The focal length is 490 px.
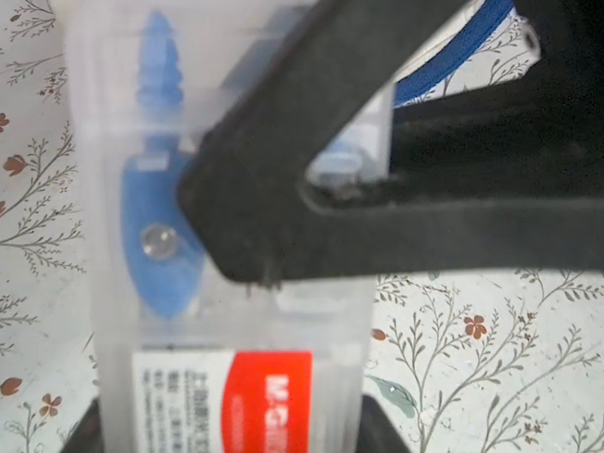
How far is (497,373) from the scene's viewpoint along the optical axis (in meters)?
0.326

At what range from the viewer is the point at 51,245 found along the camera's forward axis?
0.314 metres

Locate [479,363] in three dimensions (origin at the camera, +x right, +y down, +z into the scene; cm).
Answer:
(10.4, 7.4, 32.7)

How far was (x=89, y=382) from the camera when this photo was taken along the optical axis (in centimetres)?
29.2

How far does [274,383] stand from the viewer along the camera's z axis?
0.249ft

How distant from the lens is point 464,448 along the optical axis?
0.309 meters

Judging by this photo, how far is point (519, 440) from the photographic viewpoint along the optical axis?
31.5 cm

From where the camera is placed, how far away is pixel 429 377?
1.048 feet

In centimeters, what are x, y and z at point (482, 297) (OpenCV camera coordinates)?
(11.3, 3.9, 34.1)

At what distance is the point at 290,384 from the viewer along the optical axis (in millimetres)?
77

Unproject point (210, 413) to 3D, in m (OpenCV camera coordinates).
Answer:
(-0.014, 0.025, 0.075)

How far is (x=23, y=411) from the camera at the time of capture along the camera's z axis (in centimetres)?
28.2
